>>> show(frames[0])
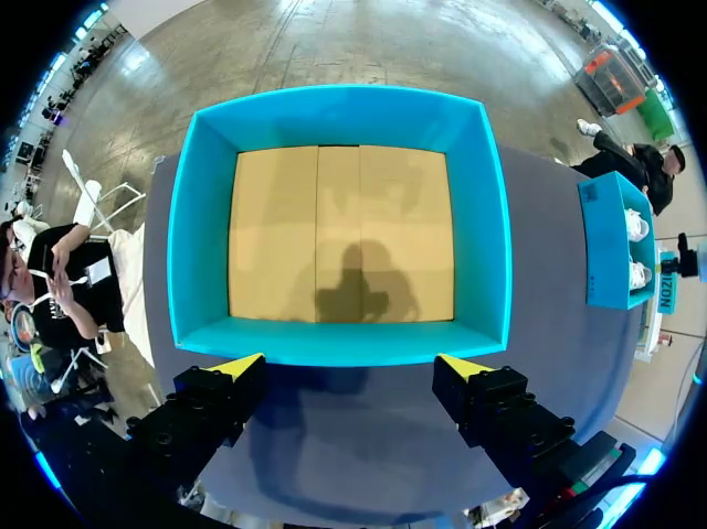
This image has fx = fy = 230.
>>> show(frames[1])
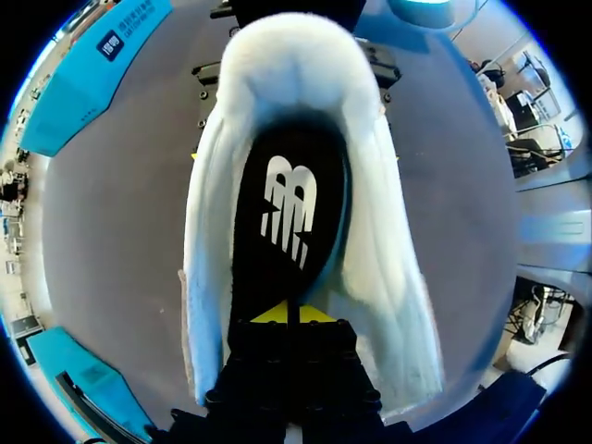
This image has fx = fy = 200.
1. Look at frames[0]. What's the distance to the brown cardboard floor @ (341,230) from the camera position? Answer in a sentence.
The brown cardboard floor @ (341,230) has a depth from the camera of 33.9 cm.
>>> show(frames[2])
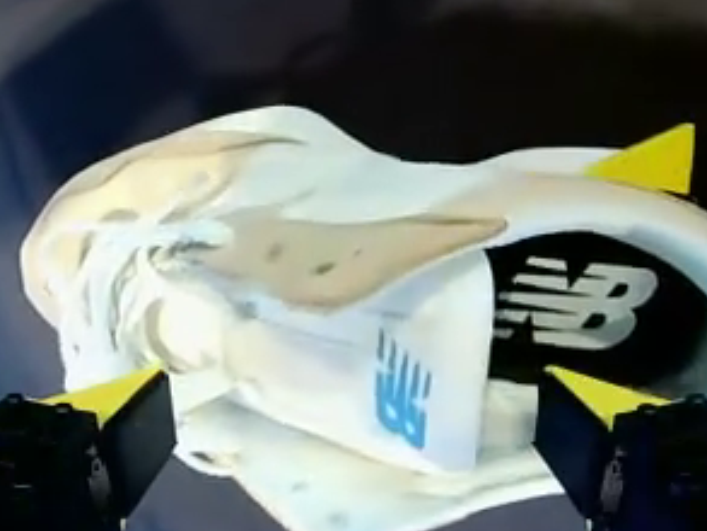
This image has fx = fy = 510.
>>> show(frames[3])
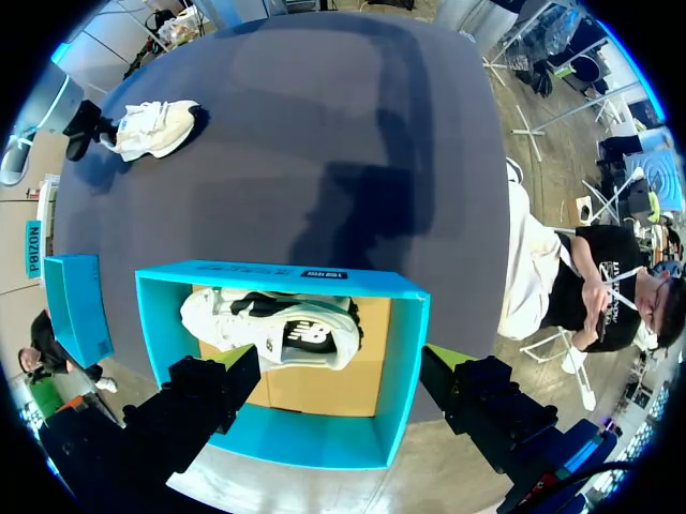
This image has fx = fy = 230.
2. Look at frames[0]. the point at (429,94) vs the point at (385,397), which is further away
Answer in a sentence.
Measured from the camera, the farther of the point at (429,94) and the point at (385,397) is the point at (385,397).
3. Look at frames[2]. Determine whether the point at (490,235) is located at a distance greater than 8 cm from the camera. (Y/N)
Y.
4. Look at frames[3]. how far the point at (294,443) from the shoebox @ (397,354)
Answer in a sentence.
The estimated distance from the shoebox @ (397,354) to the point at (294,443) is 24.0 cm.
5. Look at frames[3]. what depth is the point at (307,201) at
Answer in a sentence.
The camera is separated from the point at (307,201) by 34.4 cm.
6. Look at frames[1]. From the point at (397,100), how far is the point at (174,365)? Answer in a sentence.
The straight-line distance between the point at (397,100) and the point at (174,365) is 37.1 cm.
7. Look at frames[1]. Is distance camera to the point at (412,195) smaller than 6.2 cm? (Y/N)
N.
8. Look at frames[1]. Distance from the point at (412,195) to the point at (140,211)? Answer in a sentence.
In the real scene, the point at (140,211) and the point at (412,195) are separated by 25.5 cm, point to point.
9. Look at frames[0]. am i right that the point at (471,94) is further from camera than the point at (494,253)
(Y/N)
Y.
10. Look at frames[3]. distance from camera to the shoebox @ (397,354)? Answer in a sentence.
The depth of the shoebox @ (397,354) is 29.5 cm.
